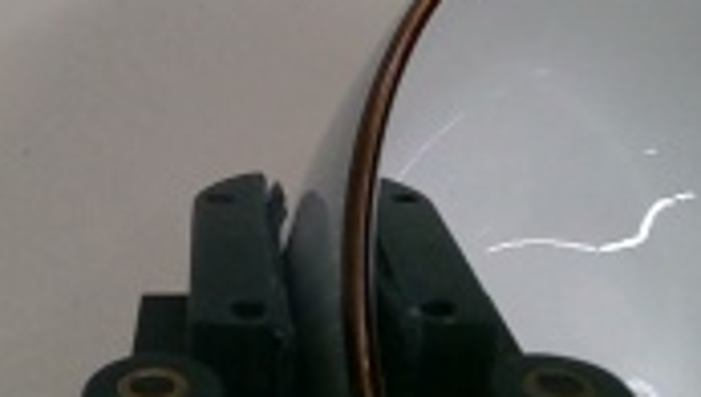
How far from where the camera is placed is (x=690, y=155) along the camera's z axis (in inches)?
4.75

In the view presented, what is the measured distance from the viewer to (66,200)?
0.128 meters

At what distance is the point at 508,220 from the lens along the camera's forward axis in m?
0.134

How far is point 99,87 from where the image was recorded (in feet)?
0.448

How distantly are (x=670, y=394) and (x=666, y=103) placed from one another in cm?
5.1

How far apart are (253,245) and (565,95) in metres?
0.049

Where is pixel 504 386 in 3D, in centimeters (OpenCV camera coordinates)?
(1.1, 1.4, 7.0)

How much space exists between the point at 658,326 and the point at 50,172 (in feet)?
0.311

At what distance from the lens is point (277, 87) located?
0.151 metres

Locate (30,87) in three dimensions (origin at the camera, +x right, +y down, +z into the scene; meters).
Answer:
(-0.050, -0.017, 0.131)

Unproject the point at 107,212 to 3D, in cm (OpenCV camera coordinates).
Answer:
(-3.7, 0.2, 13.0)

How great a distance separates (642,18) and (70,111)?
8.1 cm

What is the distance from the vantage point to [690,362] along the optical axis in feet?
0.465

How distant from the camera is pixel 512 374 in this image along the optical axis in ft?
0.234

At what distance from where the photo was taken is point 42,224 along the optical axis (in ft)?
0.411

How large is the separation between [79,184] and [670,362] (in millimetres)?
94

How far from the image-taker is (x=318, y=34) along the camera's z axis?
15.8 cm
